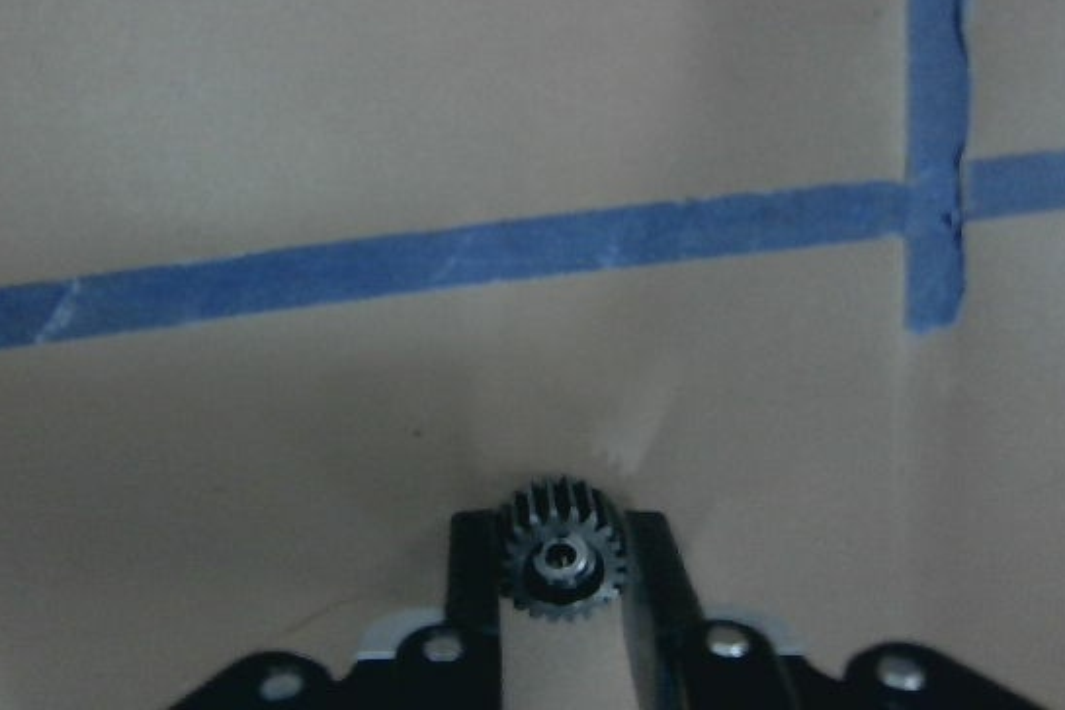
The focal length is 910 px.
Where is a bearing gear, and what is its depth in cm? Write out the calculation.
Location: (563, 529)
Endpoints: (505, 550), (625, 546)
Apparent span = √((625 - 505)² + (550 - 546)²) = 120 px
Actual span ≈ 1.9 cm
Distance from the camera = focal length · actual span / apparent span = 910 · 1.9 / 120 = 14.4 cm
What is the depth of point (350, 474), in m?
0.153
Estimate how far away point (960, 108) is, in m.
0.141
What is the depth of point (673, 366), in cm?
15.0
